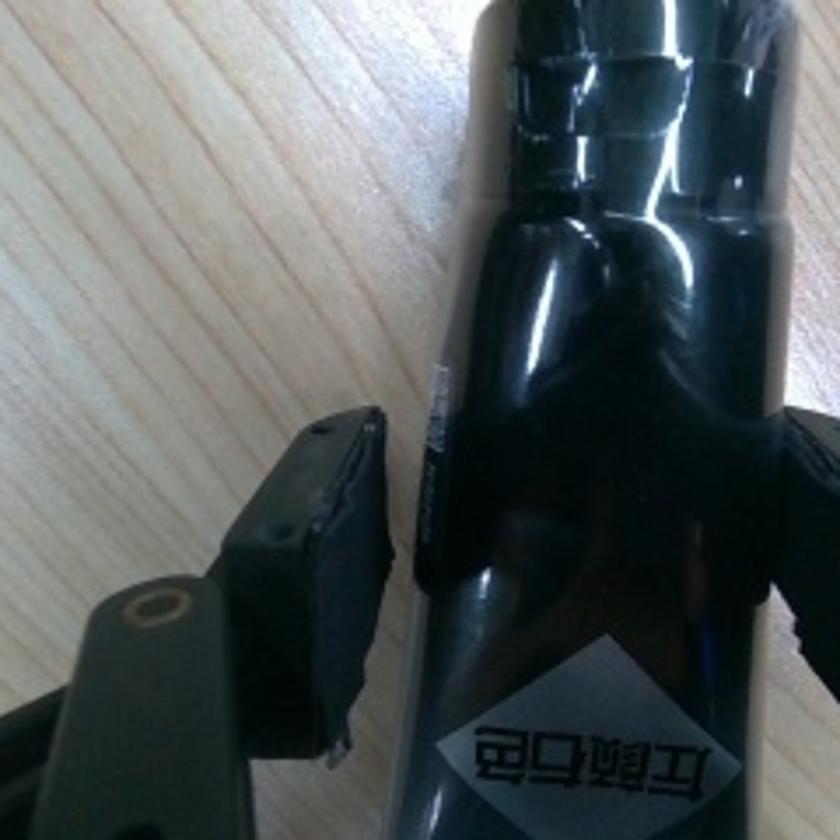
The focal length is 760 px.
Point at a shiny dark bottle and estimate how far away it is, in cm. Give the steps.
Location: (579, 719)
Opposite edges: (437, 409), (761, 432)
Apparent size = √((761 − 437)² + (432 − 409)²) = 325 px
Actual size ≈ 3.2 cm
Depth = focal length × actual size / apparent size = 760 × 3.2 / 325 = 7.5 cm
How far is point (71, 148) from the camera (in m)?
0.106
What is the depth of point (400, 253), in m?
0.111
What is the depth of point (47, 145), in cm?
10.6
